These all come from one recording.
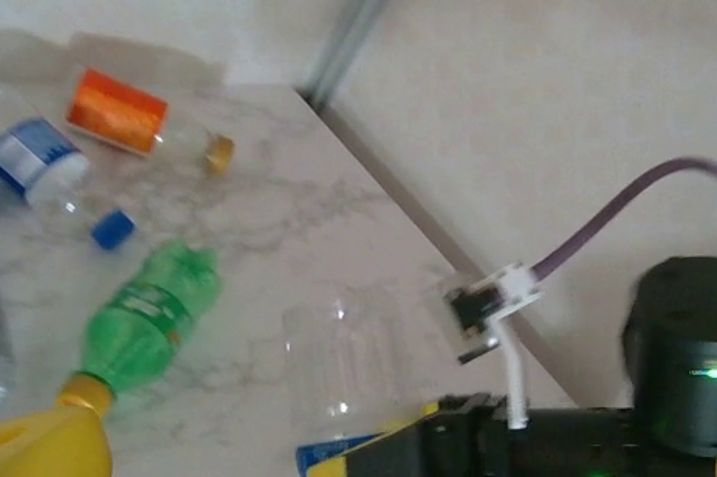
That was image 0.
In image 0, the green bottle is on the left.
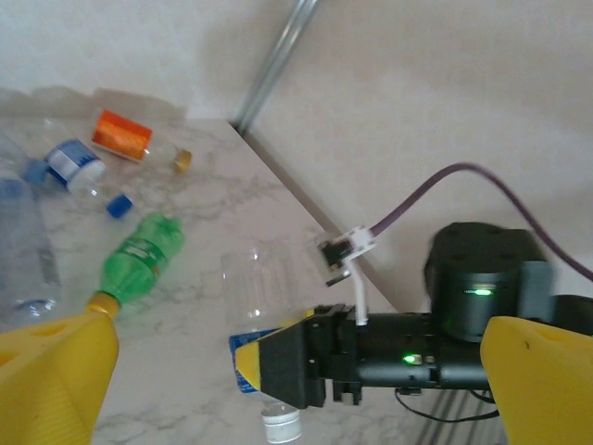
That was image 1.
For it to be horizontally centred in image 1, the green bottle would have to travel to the right.
